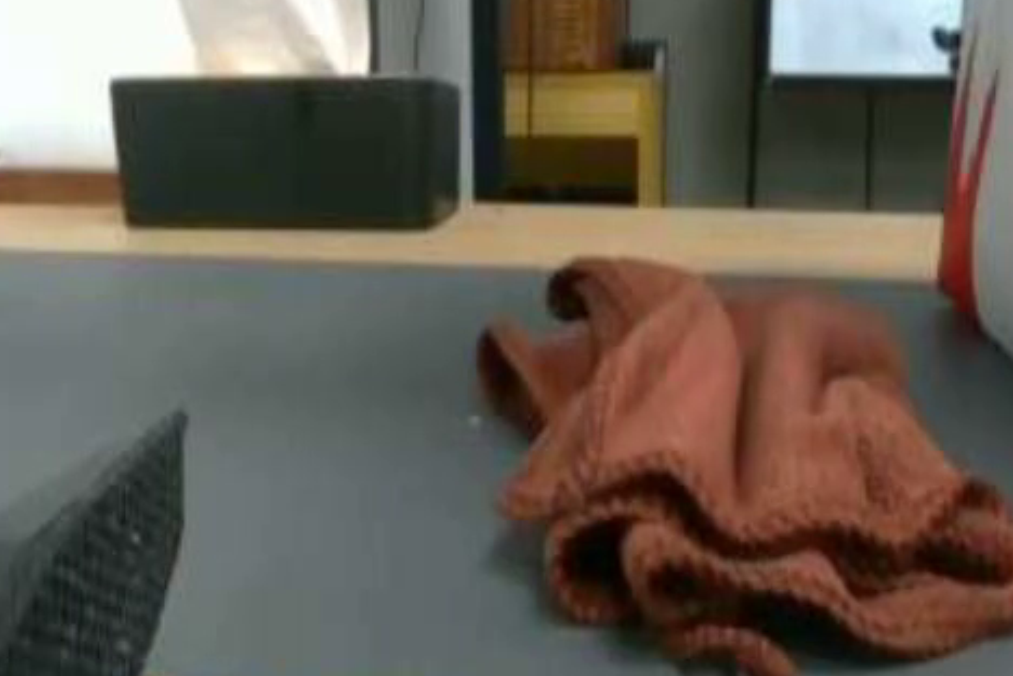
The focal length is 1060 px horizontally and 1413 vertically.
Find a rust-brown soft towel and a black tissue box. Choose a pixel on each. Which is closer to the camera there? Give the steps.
Rust-brown soft towel: pixel (734, 471), depth ≈ 23.0 cm
Black tissue box: pixel (215, 152), depth ≈ 73.3 cm
Comparison: 23.0 < 73.3
Answer: rust-brown soft towel
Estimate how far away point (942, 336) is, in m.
0.438
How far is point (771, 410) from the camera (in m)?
0.245
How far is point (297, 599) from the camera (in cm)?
23.5
